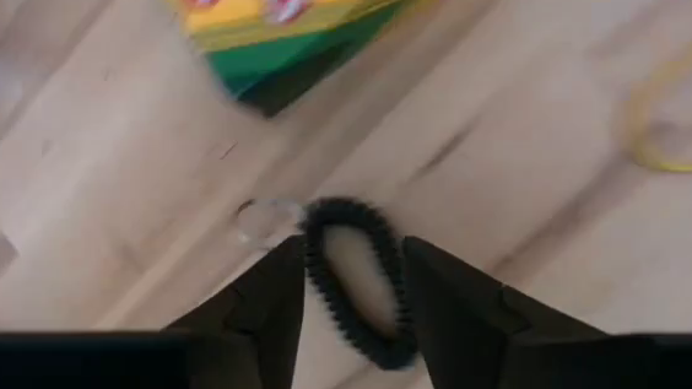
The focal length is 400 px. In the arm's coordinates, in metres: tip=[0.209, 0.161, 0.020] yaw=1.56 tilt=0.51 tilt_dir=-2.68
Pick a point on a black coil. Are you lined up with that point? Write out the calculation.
Black coil: pixel (331, 212)
Going straight down, the gripper lands at: (368, 251)
Offset right in the image ~ -0.012 m
Offset up in the image ~ 0.014 m
Image right, in the arm's axes = (cos(yaw), sin(yaw)) = (cos(1.56), sin(1.56)) = (0.011, 1.000)
Image up, in the arm's axes = (-sin(yaw), cos(yaw)) = (-1.000, 0.011)
Move = offset right * image right + offset up * image up = -0.012 * (0.011, 1.000) + 0.014 * (-1.000, 0.011) = (-0.014, -0.012) m
New position = tip + move = (0.209, 0.161) + (-0.014, -0.012) = (0.195, 0.149) m
Distance to move = sqrt((-0.014)**2 + (-0.012)**2) = 0.018 m
Lined up (within 0.02 m)? 0.018 < 0.02, so yes
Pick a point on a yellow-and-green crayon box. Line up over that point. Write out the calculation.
Yellow-and-green crayon box: pixel (280, 17)
Going straight down, the gripper lands at: (368, 251)
Offset right in the image ~ -0.020 m
Offset up in the image ~ 0.068 m
Image right, in the arm's axes = (cos(yaw), sin(yaw)) = (cos(1.56), sin(1.56)) = (0.011, 1.000)
Image up, in the arm's axes = (-sin(yaw), cos(yaw)) = (-1.000, 0.011)
Move = offset right * image right + offset up * image up = -0.020 * (0.011, 1.000) + 0.068 * (-1.000, 0.011) = (-0.068, -0.019) m
New position = tip + move = (0.209, 0.161) + (-0.068, -0.019) = (0.141, 0.142) m
Distance to move = sqrt((-0.068)**2 + (-0.019)**2) = 0.071 m
Lined up before the move (within 0.02 m)? 0.071 >= 0.02, so no
